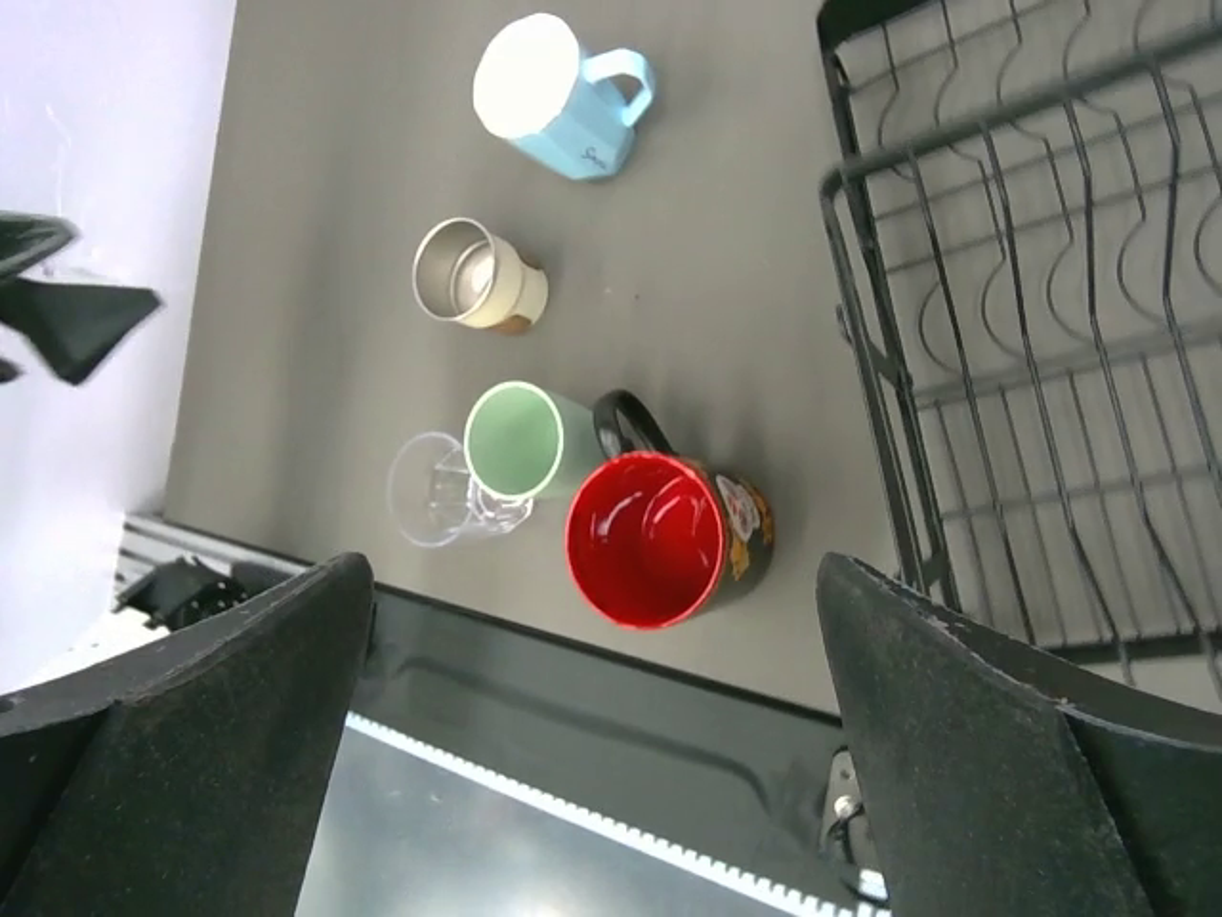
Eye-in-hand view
1. Looking at the mug located at x=545, y=96, how wide is it in cm? Leave out the unit.
7.6
2. How far is the mint green tumbler from me, looking through this camera in cm? Leave out the unit.
55.9
3. Give the depth of the mug located at x=545, y=96 relative to the camera. Give it in cm. Leave out the unit.
48.7
4. How big is the mug located at x=545, y=96 along its longest side in cm? Leave out the unit.
11.4
